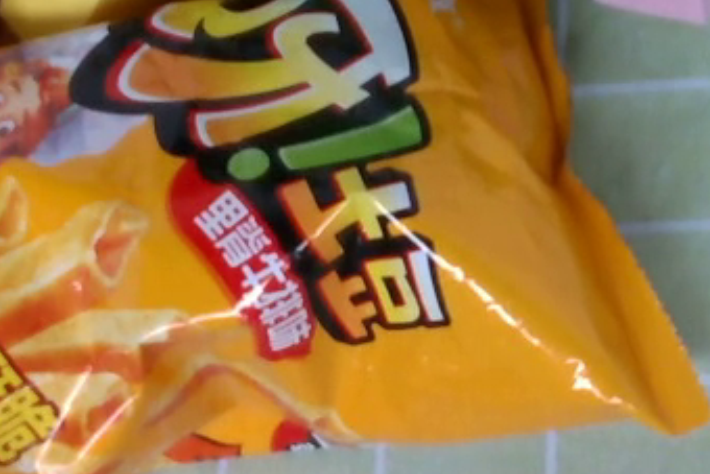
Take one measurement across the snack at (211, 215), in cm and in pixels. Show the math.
Actual span ≈ 12.1 cm
Edges: (165, 7), (263, 450)
Span in pixels = √((263 - 165)² + (450 - 7)²) = 454 px
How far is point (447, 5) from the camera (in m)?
0.327
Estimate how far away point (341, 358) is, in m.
0.297
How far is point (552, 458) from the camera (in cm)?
33.3
